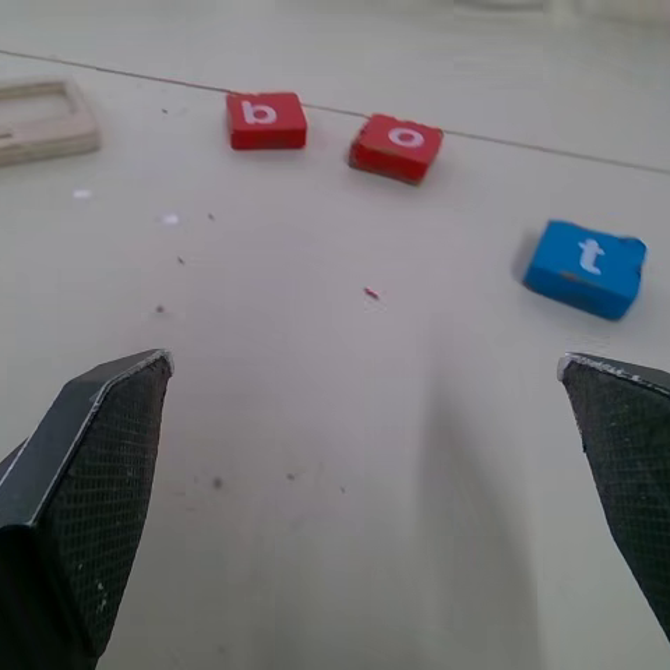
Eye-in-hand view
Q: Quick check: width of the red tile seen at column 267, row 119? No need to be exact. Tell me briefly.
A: 3 centimetres or so.
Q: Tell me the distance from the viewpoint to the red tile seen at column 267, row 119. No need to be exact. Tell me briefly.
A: Approximately 24 centimetres.
